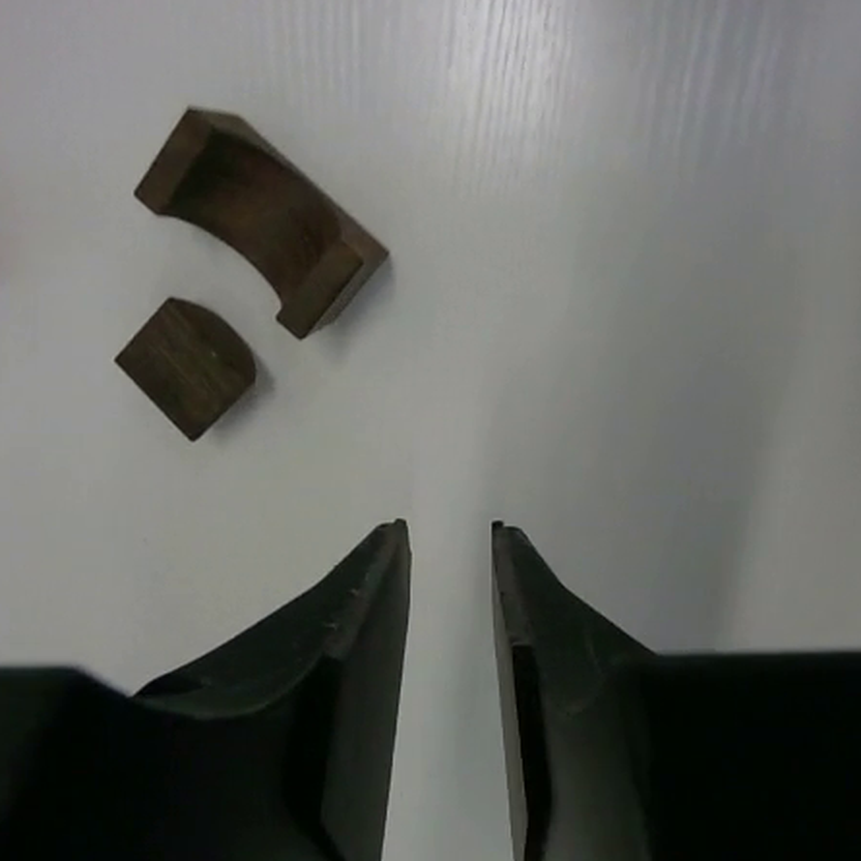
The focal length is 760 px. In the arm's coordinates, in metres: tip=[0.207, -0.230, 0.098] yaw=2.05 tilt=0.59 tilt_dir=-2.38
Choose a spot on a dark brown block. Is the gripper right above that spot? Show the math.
Dark brown block: at (217, 177)
Where the gripper would land: (513, 418)
Error right in the image ~ -0.079 m
Error up in the image ~ 0.073 m
Image right, in the arm's axes = (cos(yaw), sin(yaw)) = (cos(2.05), sin(2.05)) = (-0.461, 0.887)
Image up, in the arm's axes = (-sin(yaw), cos(yaw)) = (-0.887, -0.461)
Move = error right * image right + error up * image up = -0.079 * (-0.461, 0.887) + 0.073 * (-0.887, -0.461) = (-0.028, -0.104) m
New position = tip + move = (0.207, -0.230) + (-0.028, -0.104) = (0.179, -0.334) m
Length of the move = sqrt((-0.028)**2 + (-0.104)**2) = 0.108 m
Lined up (within 0.02 m)? 0.108 >= 0.02, so no
